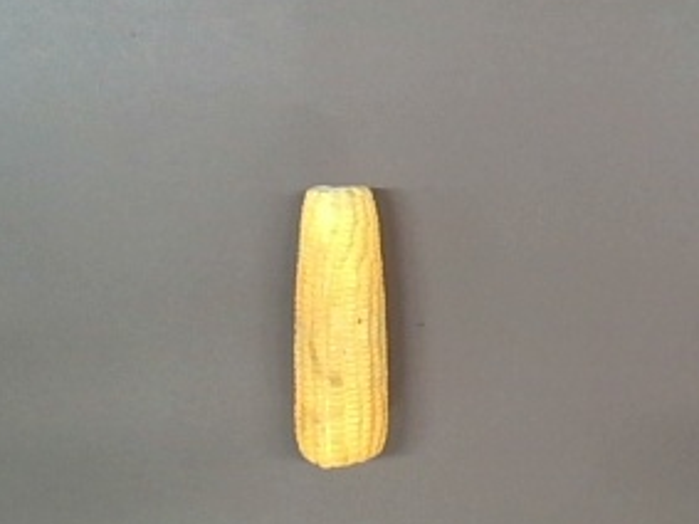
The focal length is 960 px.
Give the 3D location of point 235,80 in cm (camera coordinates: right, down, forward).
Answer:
(-6.1, -10.2, 55.1)

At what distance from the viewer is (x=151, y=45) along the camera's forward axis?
55.6cm

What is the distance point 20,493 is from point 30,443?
32 millimetres

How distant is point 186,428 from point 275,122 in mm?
189

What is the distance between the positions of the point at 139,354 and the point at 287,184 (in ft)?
0.44

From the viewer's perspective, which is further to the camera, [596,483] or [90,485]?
[90,485]

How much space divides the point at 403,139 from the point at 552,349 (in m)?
0.15

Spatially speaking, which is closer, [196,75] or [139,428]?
[196,75]

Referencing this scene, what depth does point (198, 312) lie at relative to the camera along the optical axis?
57.7 cm

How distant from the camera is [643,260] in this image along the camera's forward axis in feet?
1.72

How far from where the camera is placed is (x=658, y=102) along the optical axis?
0.51 metres

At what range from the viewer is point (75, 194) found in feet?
1.90

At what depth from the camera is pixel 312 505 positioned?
22.93 inches

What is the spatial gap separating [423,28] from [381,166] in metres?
0.08

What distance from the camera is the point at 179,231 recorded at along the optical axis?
1.873 feet

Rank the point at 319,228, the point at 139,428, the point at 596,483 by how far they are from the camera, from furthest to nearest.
the point at 139,428
the point at 596,483
the point at 319,228

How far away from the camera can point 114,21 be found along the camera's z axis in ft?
1.83

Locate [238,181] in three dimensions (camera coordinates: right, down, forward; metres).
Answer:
(-0.061, -0.046, 0.560)

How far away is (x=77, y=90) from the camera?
0.57 meters

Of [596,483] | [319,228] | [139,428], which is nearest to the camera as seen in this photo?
[319,228]

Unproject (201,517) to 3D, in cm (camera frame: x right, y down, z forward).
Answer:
(-8.6, 15.3, 59.6)

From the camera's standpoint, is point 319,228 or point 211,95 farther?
point 211,95

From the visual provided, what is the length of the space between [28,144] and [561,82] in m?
0.30
